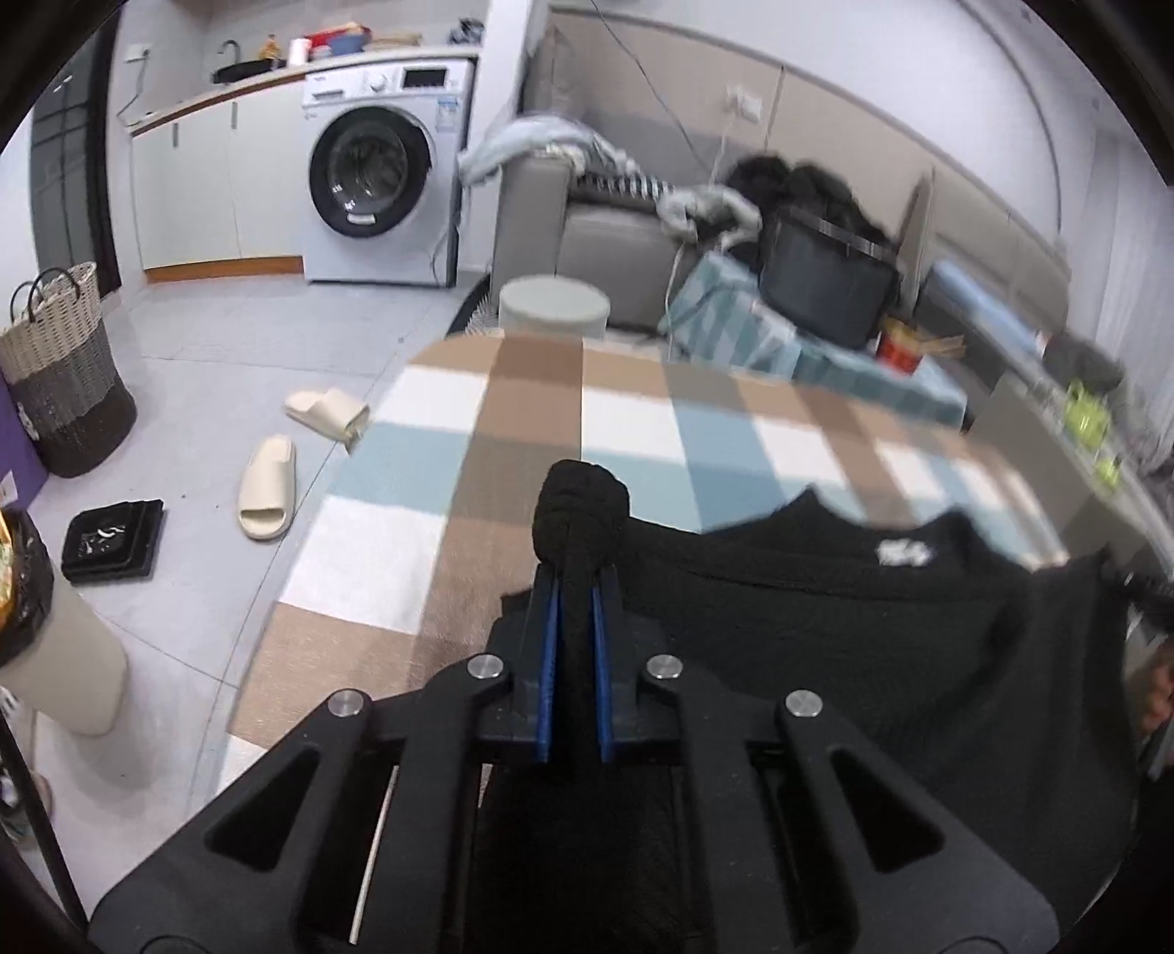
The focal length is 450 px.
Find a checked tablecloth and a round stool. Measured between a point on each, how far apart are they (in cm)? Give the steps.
Checked tablecloth: at (646, 426), depth ≈ 31.5 cm
Round stool: at (555, 305), depth ≈ 112.9 cm
Offset across the image ≈ 39.9 cm
Depth offset = 112.9 − 31.5 = 81.4 cm
Straight-line distance = √(offset across the image² + depth offset²) = √(39.9² + 81.4²) = 90.7 cm
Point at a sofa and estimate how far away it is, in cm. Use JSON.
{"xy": [610, 243], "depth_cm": 123.2}
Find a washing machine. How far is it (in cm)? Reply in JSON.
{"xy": [375, 191], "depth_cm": 128.1}
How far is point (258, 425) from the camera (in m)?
0.933
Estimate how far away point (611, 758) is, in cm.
6.4
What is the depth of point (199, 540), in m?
0.670
